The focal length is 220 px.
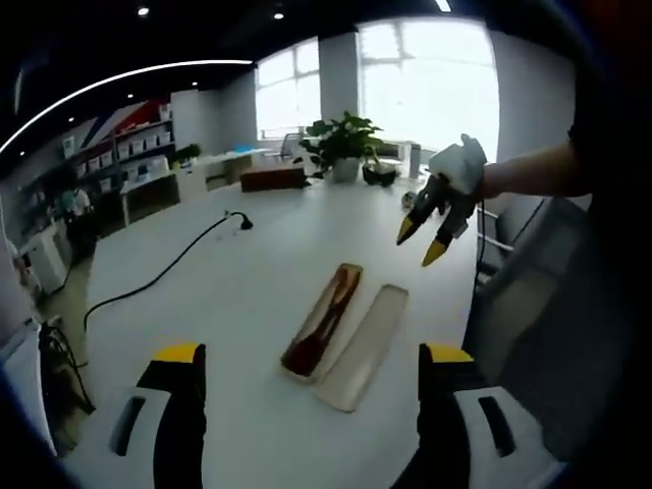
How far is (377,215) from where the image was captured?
2.207 feet

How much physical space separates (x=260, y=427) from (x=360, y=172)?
1155 millimetres

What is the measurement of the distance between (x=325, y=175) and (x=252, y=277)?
88.7 centimetres

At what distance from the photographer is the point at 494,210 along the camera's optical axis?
3.901 ft

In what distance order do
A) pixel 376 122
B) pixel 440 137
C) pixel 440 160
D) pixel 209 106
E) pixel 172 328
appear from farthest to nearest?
pixel 209 106 > pixel 376 122 > pixel 440 137 > pixel 172 328 > pixel 440 160

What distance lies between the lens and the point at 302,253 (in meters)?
0.49

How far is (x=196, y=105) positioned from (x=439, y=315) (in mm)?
6039

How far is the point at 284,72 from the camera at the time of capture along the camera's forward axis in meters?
2.87

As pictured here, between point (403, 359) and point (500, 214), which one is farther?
point (500, 214)

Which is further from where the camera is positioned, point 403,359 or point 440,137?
point 440,137

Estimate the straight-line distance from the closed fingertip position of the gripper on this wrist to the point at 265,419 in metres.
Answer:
0.17

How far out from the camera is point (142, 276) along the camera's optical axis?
15.91 inches

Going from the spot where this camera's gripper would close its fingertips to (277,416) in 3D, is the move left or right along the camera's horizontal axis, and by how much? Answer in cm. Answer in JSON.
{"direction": "left", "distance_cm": 4.6}

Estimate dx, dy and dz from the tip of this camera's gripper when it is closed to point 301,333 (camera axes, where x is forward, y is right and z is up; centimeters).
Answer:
(16.4, -2.4, -7.1)

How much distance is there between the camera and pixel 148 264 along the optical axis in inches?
17.78

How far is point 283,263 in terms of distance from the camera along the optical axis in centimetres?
45.3

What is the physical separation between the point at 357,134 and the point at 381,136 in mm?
1763

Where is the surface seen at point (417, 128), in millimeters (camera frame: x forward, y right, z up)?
(2026, 1125, 1368)

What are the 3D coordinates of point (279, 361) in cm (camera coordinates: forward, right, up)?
(25.7, -5.3, -15.1)

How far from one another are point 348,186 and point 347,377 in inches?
34.06

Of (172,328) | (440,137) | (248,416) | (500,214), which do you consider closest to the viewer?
(248,416)

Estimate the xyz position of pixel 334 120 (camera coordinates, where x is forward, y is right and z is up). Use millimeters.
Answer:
(954, 77, 641)

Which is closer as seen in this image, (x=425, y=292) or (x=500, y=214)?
(x=425, y=292)

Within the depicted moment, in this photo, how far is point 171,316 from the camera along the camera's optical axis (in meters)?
0.31

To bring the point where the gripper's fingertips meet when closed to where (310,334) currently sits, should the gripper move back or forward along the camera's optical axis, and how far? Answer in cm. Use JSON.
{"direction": "forward", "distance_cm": 16.3}

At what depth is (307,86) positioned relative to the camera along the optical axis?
8.993ft

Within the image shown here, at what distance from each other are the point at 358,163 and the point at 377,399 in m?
1.01
